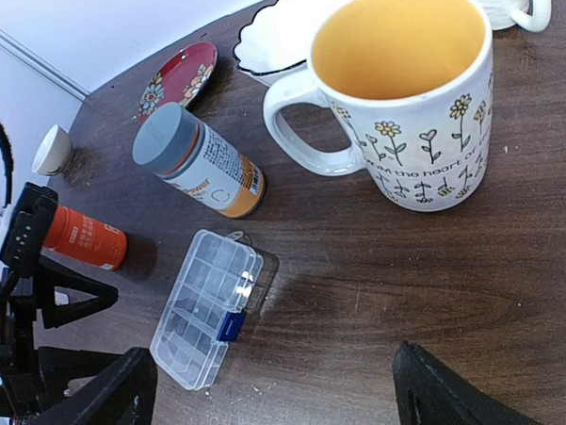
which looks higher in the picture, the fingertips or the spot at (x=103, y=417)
the fingertips

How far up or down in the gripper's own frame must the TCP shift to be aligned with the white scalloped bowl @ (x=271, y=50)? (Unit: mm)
104 up

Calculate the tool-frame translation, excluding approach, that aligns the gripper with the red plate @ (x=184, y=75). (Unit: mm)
129 to the left / 75 up

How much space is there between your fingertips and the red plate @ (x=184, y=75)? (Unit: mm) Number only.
436

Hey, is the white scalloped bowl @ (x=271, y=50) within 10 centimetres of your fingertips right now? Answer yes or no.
no

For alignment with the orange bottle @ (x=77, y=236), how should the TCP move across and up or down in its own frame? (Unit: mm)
210 to the left / 73 down

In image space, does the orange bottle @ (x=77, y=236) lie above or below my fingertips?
above

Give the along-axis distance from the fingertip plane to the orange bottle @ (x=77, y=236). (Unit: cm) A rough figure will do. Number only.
20

